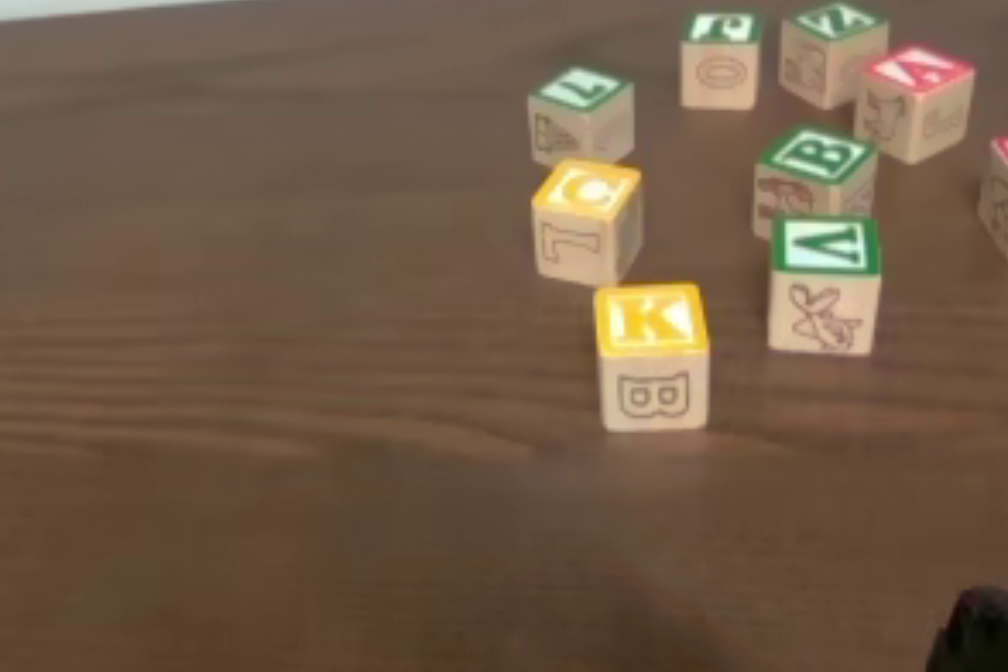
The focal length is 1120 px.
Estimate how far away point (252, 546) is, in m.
0.31
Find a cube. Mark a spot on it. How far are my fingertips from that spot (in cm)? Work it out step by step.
Where the fingertips would meet: at (375, 655), depth ~ 9.5 cm
Cube: at (824, 313), depth ~ 32.9 cm
Ahead = object depth - fingertip depth = 32.9 - 9.5 = 23.4 cm
Right of the fingertips ~ 13.0 cm
Down from the fingertips ~ -1.8 cm
Straight-line distance = sqrt(ahead**2 + right**2 + down**2) = sqrt(23.4**2 + 13.0**2 + (-1.8)**2) = 26.8 cm
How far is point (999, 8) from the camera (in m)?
0.49
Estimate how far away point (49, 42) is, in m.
0.63
